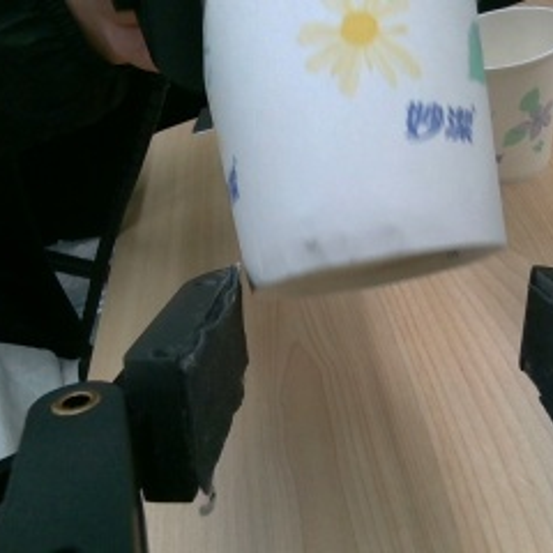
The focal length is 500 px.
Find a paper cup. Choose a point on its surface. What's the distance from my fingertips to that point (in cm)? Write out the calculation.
Where the fingertips would meet: at (384, 305), depth: about 11.2 cm
Paper cup: at (346, 88), depth: about 8.6 cm
Forward = object depth - fingertip depth = 8.6 - 11.2 = -2.6 cm
Right of the fingertips: about -0.8 cm
Down from the fingertips: about -3.9 cm
Total distance = sqrt(forward^2 + right^2 + down^2) = sqrt((-2.6)^2 + (-0.8)^2 + (-3.9)^2) = 4.8 cm
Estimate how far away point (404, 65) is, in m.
0.086
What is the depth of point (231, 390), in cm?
8.4
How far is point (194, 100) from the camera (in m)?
0.517
